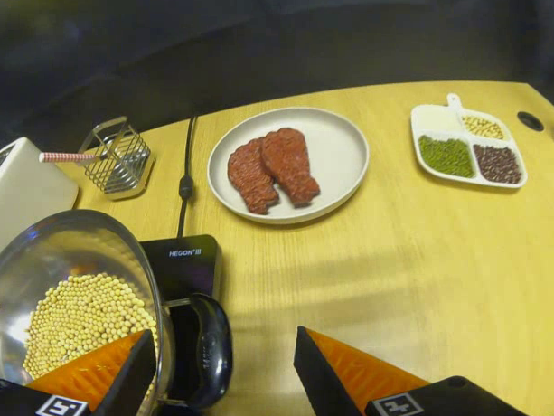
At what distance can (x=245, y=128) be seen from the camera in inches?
15.98

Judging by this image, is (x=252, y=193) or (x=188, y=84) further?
(x=188, y=84)

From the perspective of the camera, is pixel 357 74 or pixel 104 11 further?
pixel 357 74

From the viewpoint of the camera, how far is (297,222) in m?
0.300

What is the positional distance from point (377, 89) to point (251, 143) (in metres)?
0.271

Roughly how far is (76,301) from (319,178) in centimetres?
31.7

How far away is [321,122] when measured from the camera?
0.395m

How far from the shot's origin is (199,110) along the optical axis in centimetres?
50.2

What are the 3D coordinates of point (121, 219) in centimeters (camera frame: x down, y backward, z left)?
(1.8, -37.5, 22.4)

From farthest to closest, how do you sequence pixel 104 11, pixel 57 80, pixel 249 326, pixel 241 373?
pixel 57 80 > pixel 104 11 > pixel 249 326 > pixel 241 373

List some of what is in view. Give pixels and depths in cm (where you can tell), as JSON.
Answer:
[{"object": "cooktop", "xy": [187, 263], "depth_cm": 24.8}, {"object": "cable", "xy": [186, 180]}, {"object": "pot", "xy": [42, 254], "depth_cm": 23.0}]

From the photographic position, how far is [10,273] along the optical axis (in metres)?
0.209

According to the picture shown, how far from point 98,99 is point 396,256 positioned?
0.568 meters

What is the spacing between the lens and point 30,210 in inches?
12.21

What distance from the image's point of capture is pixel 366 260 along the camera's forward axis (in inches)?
10.77

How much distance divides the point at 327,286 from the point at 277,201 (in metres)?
0.127

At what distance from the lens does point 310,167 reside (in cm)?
36.0

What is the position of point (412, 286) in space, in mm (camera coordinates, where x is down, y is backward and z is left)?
(81, -244, -131)
